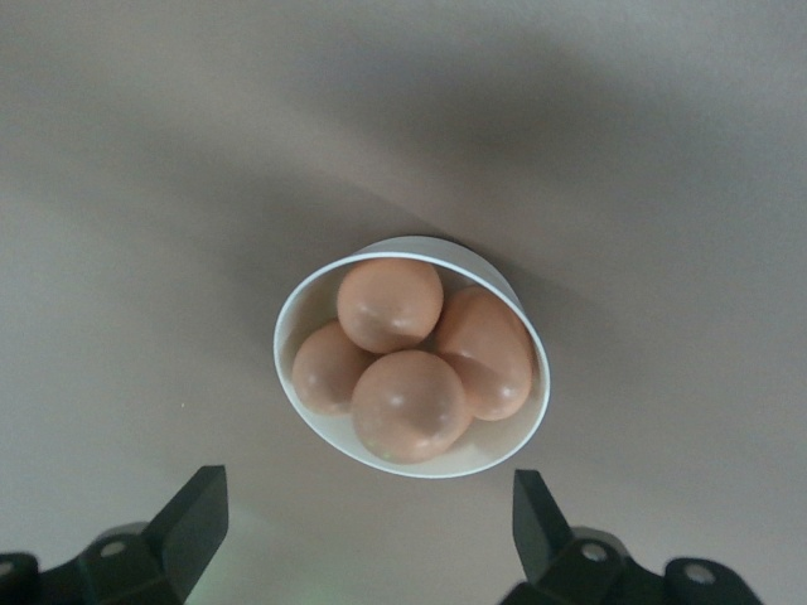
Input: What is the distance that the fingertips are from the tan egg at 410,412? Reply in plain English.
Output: From the end effector fingertips to the tan egg at 410,412 it is 2.7 centimetres.
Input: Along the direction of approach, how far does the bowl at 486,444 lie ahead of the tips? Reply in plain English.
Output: The approach-axis offset between the TCP and the bowl at 486,444 is 6.4 centimetres.
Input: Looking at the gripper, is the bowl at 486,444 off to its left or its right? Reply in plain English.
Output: To reach the bowl at 486,444, the hand has to go right.
